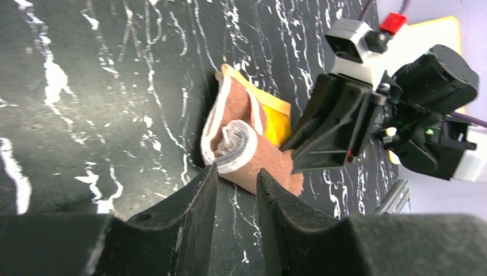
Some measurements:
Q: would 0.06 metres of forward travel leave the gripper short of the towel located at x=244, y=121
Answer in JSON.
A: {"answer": true}
